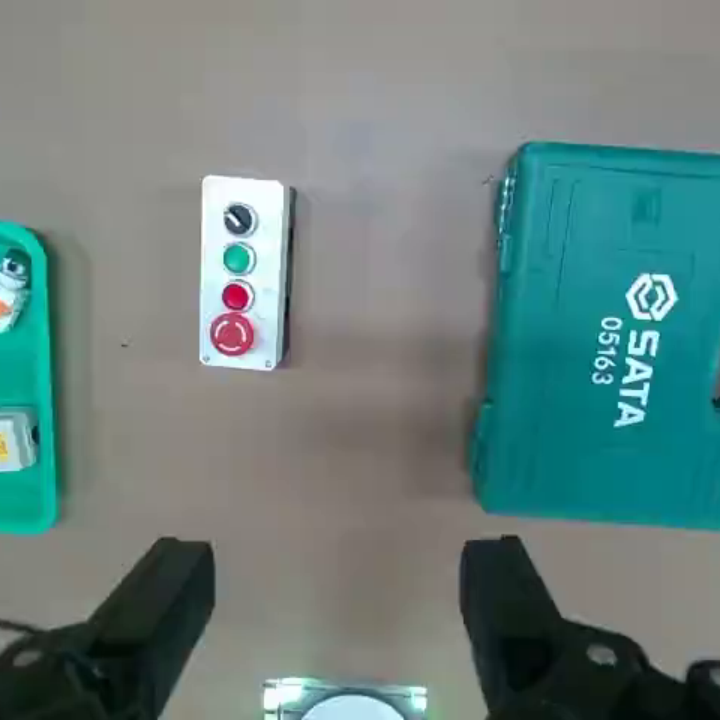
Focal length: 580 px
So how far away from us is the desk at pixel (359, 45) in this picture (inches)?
Close to 20.9 in.

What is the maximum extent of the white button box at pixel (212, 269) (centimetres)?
I'd guess 16.7 cm.

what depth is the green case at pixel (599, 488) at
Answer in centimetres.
It's roughly 55.1 cm from the lens.

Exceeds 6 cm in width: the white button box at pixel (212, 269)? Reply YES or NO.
YES

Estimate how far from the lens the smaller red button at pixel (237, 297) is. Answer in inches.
Its depth is about 20.2 in.

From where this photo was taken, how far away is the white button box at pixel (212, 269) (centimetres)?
It's roughly 51.5 cm from the lens.

